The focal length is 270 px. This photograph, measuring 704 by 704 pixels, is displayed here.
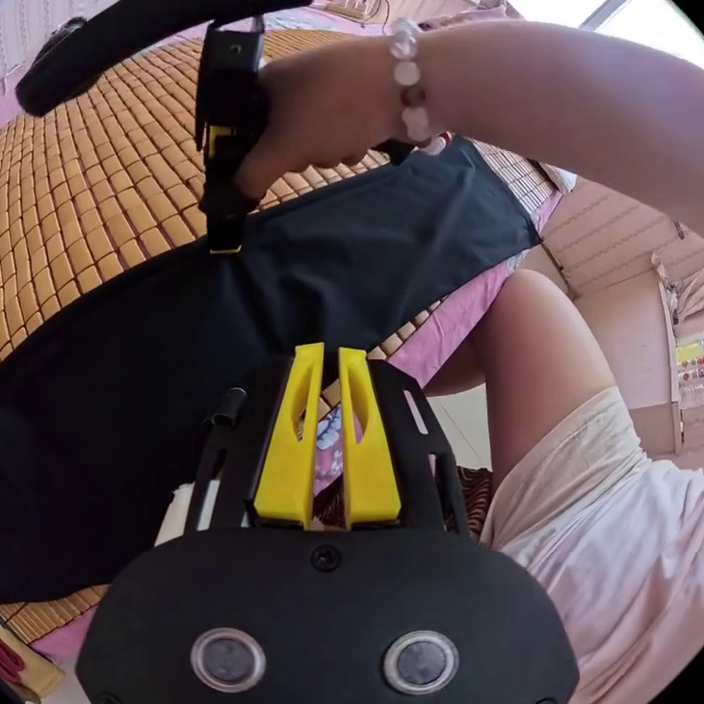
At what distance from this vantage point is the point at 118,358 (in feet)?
0.501

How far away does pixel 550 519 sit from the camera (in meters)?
0.188

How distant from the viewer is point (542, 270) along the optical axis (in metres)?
1.349

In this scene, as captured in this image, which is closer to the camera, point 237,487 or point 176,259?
point 237,487

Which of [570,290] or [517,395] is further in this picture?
[570,290]

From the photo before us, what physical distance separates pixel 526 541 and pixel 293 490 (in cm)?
26.5

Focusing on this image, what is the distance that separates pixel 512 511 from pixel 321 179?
0.428 meters

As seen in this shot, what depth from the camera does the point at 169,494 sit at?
0.497 feet

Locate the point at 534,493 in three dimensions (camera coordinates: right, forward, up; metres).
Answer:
(0.190, 0.222, -0.146)

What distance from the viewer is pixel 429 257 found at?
0.951ft

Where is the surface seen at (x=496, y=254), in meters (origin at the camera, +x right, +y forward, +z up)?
(0.212, 0.350, 0.140)

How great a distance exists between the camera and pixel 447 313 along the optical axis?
0.972ft

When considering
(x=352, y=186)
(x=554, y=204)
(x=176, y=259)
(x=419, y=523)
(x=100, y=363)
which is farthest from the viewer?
(x=554, y=204)

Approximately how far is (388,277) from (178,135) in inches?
12.69

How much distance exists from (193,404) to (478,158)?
1.971 ft

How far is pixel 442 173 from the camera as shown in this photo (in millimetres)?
352

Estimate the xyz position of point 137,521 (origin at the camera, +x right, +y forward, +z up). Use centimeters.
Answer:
(-15.6, 13.7, -12.7)

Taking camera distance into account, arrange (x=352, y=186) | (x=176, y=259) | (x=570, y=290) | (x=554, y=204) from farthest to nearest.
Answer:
(x=570, y=290) > (x=554, y=204) > (x=352, y=186) > (x=176, y=259)

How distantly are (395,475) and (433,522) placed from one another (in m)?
0.017

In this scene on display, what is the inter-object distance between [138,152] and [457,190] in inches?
17.48

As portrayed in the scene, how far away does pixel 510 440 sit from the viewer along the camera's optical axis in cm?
29.0

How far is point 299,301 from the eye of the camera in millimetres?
222

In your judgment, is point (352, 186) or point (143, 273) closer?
point (143, 273)
